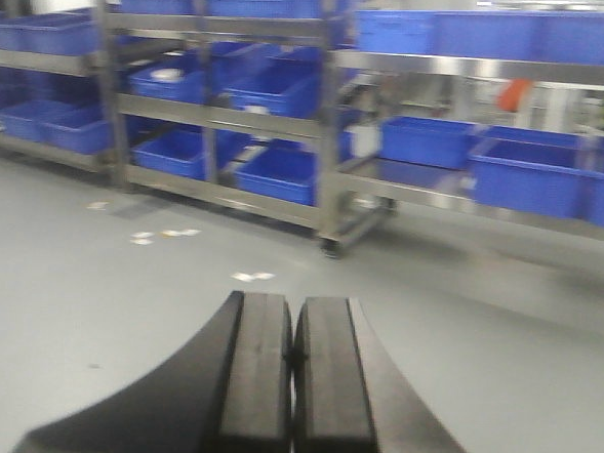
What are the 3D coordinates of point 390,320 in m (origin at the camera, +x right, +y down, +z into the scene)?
(0.310, 0.332, 1.826)

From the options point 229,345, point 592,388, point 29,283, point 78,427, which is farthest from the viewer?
point 29,283

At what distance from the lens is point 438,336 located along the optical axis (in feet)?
5.67

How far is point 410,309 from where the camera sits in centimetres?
188.6

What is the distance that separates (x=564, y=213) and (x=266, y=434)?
6.404 ft

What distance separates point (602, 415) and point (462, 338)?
0.42m

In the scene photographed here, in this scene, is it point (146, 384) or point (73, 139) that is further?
point (73, 139)

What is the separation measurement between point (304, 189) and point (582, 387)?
113.2 centimetres

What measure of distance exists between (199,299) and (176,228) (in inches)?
24.71

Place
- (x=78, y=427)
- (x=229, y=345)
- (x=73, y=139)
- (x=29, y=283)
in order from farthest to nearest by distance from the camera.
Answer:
(x=73, y=139) > (x=29, y=283) > (x=229, y=345) > (x=78, y=427)

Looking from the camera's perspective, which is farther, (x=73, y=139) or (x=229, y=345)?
(x=73, y=139)

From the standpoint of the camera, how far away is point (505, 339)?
5.614ft

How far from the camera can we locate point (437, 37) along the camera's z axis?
66.77 inches

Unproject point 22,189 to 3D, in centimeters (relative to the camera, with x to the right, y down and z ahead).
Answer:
(-161.8, -21.7, 289.4)

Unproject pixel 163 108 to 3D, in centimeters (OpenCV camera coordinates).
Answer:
(-64.7, -55.3, 234.0)

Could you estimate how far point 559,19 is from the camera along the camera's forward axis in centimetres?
149.4

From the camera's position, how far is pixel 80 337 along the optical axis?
5.473 ft

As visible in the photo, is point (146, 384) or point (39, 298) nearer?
point (146, 384)

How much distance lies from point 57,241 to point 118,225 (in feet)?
0.91

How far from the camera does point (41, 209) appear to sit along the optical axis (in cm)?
260.0

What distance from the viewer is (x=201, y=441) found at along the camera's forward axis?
0.216 ft

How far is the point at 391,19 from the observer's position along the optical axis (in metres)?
1.81

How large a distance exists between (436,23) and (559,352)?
113.2 cm
